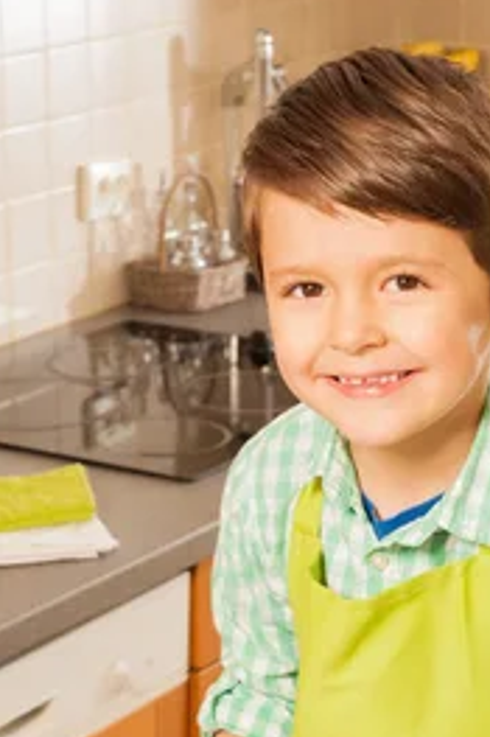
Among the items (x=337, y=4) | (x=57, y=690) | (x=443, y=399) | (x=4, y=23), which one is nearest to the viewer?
(x=443, y=399)

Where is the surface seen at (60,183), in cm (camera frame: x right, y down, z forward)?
(-27, -27, 331)

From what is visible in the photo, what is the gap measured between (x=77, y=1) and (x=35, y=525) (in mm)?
1115

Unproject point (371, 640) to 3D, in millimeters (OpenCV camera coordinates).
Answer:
(88, 189, 1575)

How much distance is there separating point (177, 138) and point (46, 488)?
118 cm

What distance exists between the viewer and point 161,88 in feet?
11.5

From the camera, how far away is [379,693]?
156cm

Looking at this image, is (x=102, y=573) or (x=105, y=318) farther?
(x=105, y=318)

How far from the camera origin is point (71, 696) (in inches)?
92.3

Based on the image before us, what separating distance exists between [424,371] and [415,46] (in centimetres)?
257

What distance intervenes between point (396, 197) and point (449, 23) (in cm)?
267

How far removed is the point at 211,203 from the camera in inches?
138

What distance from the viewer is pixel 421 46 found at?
3914 mm

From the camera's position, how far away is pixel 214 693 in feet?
5.54

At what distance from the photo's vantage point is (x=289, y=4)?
12.4ft

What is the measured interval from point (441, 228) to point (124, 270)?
6.78ft

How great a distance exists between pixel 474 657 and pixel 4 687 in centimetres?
82

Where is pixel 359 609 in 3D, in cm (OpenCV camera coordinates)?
(8, 17, 157)

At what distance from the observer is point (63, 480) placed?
2.51 meters

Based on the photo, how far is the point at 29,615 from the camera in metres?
2.23

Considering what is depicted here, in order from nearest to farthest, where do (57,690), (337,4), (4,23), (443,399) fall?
(443,399) → (57,690) → (4,23) → (337,4)

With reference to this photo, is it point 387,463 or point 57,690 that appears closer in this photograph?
point 387,463

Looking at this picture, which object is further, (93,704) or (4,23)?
(4,23)
